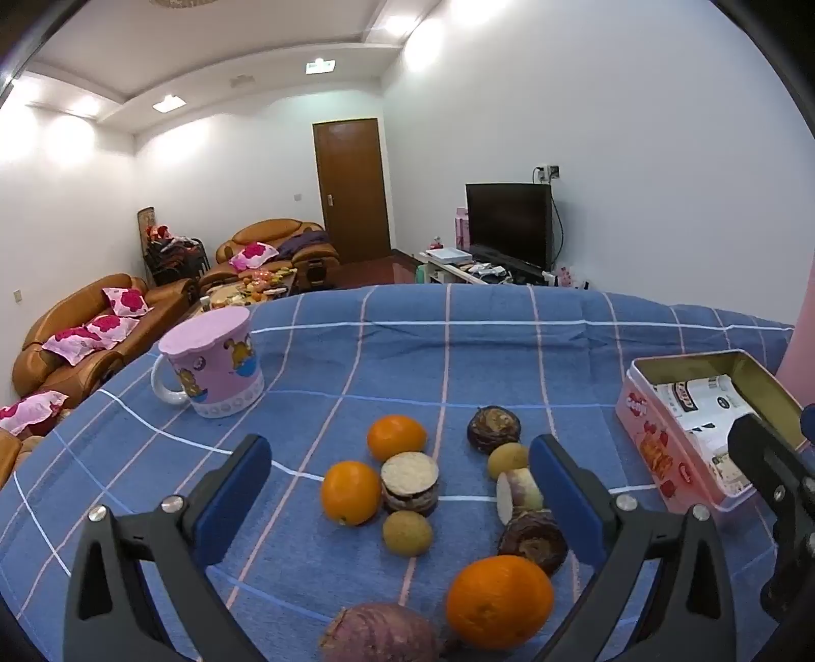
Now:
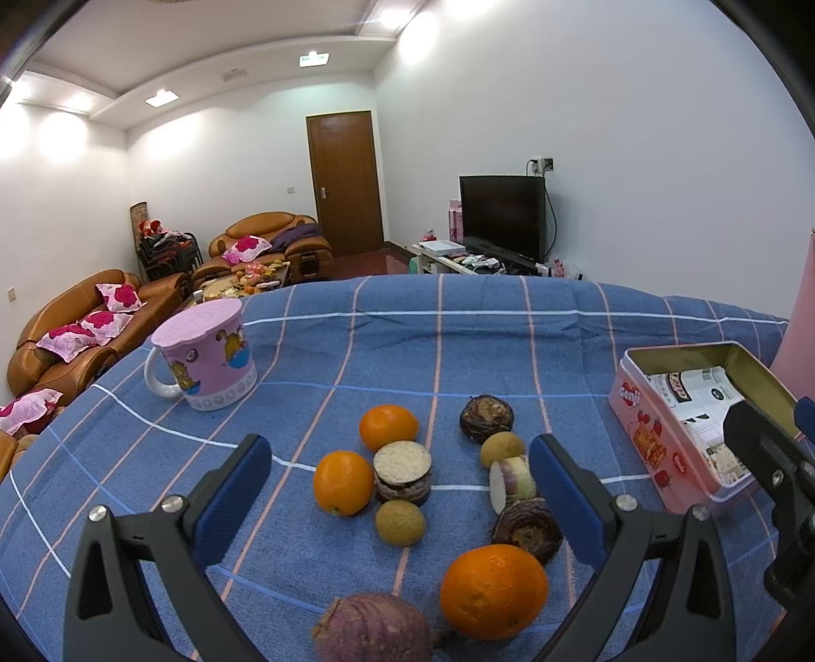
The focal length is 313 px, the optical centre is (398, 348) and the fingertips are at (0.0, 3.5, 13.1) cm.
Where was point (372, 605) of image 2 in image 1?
[379, 615]
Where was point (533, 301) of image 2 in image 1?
[541, 311]
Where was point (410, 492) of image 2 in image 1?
[417, 502]
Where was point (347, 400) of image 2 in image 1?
[355, 410]
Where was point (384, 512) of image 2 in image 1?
[392, 522]
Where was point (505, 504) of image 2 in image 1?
[512, 515]
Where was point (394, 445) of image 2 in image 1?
[402, 455]
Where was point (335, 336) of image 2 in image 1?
[343, 345]
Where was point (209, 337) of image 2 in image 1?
[216, 346]
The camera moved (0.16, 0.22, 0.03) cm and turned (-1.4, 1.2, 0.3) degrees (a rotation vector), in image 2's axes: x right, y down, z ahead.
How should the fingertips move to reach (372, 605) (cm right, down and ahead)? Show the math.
Same point in image 1: (379, 615)
Lens distortion: too large to triangulate
Estimated depth ≈ 8.7 cm
Right of the camera ≈ -1.0 cm
Down from the camera ≈ 9.6 cm
From the fingertips = (right, down, depth) - fingertips = (-1.0, 9.6, 8.7) - (0.0, 3.5, 13.1) = (-1.0, 6.1, -4.4) cm
Is that point where the fingertips would close? no
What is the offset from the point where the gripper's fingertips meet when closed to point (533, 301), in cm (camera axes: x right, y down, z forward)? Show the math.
Same point in image 1: (541, 311)
Lens distortion: small
With the camera's turn undone = (541, 311) rotated by (1.4, -1.2, -0.3) degrees = (533, 303)
Parallax in y = 303 - 301 = 2 px, too small to triangulate
Estimated depth ≈ 29.2 cm
Right of the camera ≈ 13.6 cm
Down from the camera ≈ -4.7 cm
From the fingertips = (right, down, depth) - fingertips = (13.6, -4.7, 29.2) - (0.0, 3.5, 13.1) = (13.6, -8.2, 16.1) cm
Is that point where the fingertips would close? no
